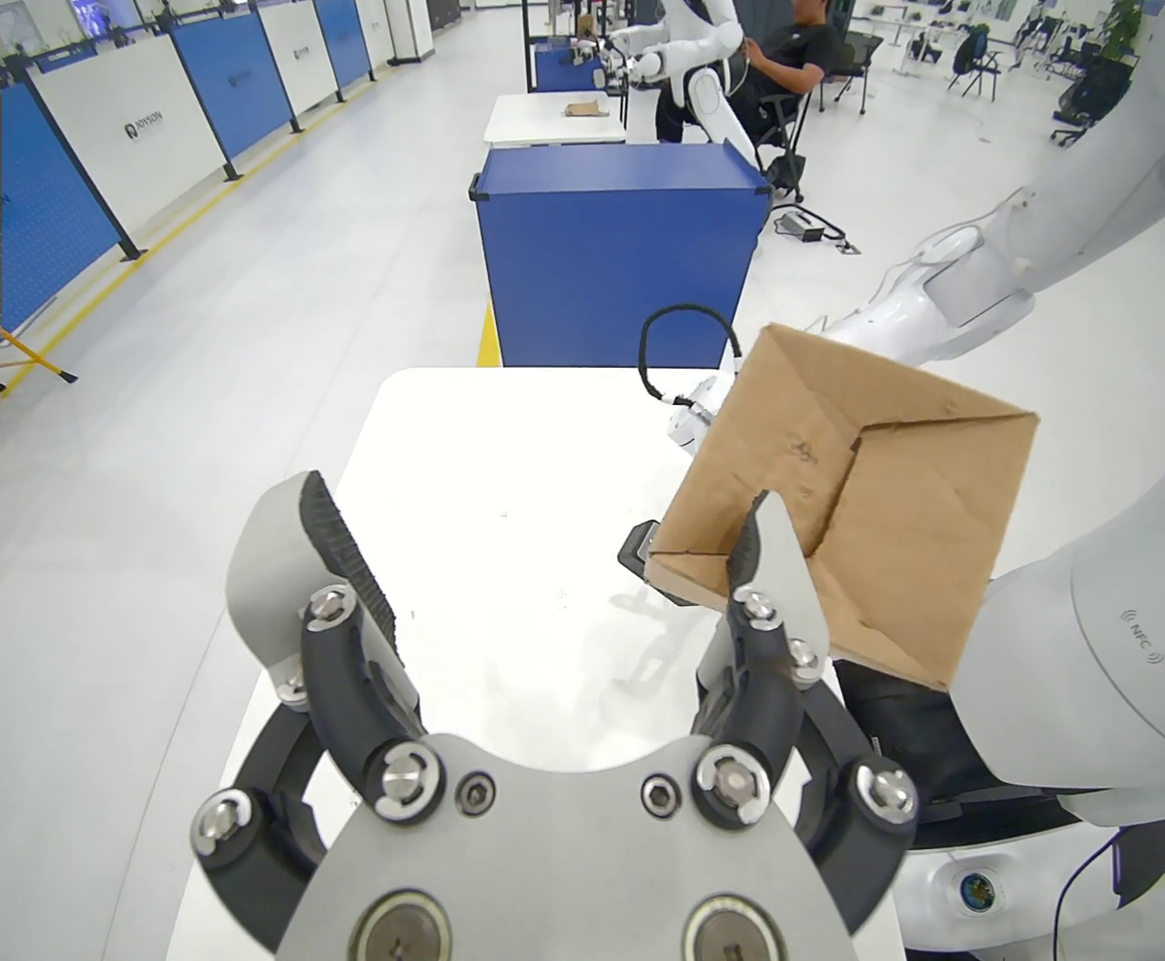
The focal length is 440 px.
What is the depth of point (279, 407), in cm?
170.2
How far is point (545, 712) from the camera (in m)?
0.420
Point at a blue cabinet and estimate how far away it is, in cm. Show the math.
Pixel: (620, 256)
Edge pixels: (483, 255), (752, 255)
Span in the image = 752 − 483 = 269 px
True span ≈ 61.9 cm
Distance = focal length × true span / span in the image = 440 × 61.9 / 269 = 101.2 cm
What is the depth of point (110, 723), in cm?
101.4
